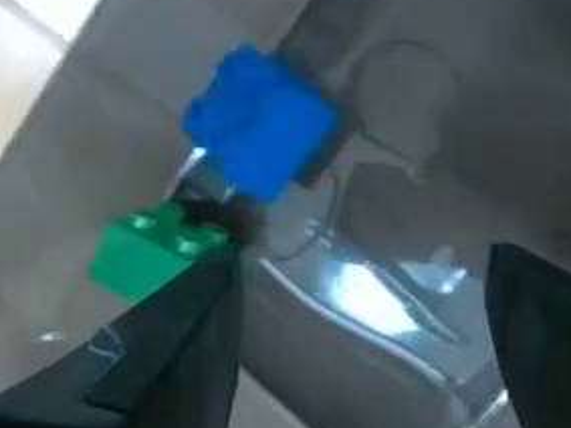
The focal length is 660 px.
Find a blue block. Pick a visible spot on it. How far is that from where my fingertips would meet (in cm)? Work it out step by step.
Where the fingertips would meet: at (382, 281), depth ≈ 10.9 cm
Blue block: at (261, 120), depth ≈ 18.8 cm
Forward = object depth − fingertip depth = 18.8 − 10.9 = 7.9 cm
Right of the fingertips ≈ -2.7 cm
Down from the fingertips ≈ -3.3 cm
Straight-line distance = √(forward² + right² + down²) = √(7.9² + (-2.7)² + (-3.3)²) = 9.0 cm
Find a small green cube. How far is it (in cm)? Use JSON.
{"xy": [152, 245], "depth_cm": 18.6}
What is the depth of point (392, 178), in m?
0.204
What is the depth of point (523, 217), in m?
0.194
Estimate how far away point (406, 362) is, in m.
0.205
